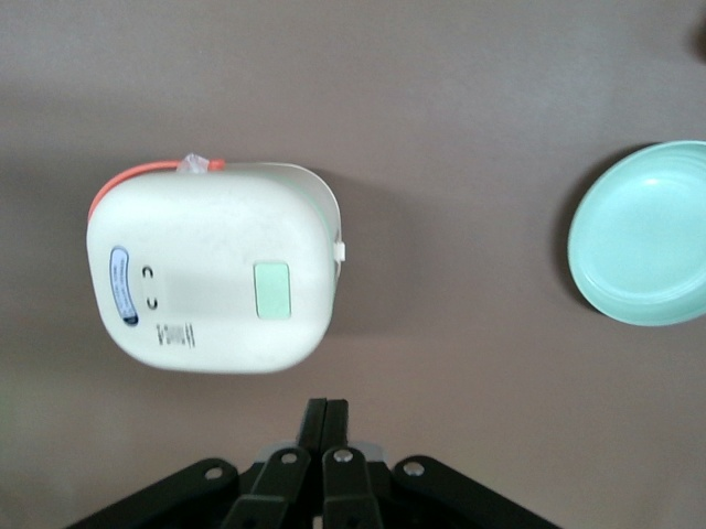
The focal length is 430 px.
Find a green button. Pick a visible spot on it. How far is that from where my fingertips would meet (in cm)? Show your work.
Where the fingertips would meet: at (331, 411), depth ≈ 15.5 cm
Green button: at (270, 291), depth ≈ 31.3 cm
Ahead = object depth − fingertip depth = 31.3 − 15.5 = 15.8 cm
Right of the fingertips ≈ -5.4 cm
Down from the fingertips ≈ -3.4 cm
Straight-line distance = √(ahead² + right² + down²) = √(15.8² + (-5.4)² + (-3.4)²) = 17.0 cm
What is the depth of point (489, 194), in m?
0.459
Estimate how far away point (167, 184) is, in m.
0.300
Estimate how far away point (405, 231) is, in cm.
47.7
